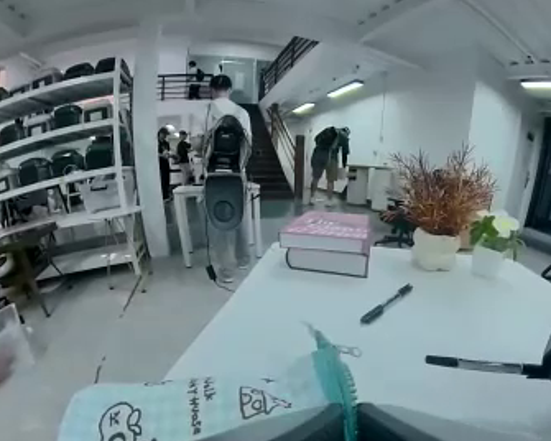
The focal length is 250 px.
**how far away is point (377, 315) from the camera in this shot
Use feet. Number only.**
1.0

**Please tell me the depth of point (507, 232) as seen from the camera. Use feet. Number only.**
1.2

**Which is closer: point (168, 265), point (268, 194)?**
point (168, 265)

**How much further from the camera does point (153, 262) appear to be than point (461, 403)? Use feet. Number only.**
8.4

**Tell me the distance from the viewpoint to point (362, 139). Use feet. Number only.**
14.8

**Let me check the distance from point (153, 262) to point (507, 232). Use feet. Number only.**
9.7

**what's the real distance point (168, 265) to point (377, 315)
Use feet. Number only.**
8.5

**What's the spatial distance between point (268, 194) and point (362, 139)? Use feet. Number only.**
6.8

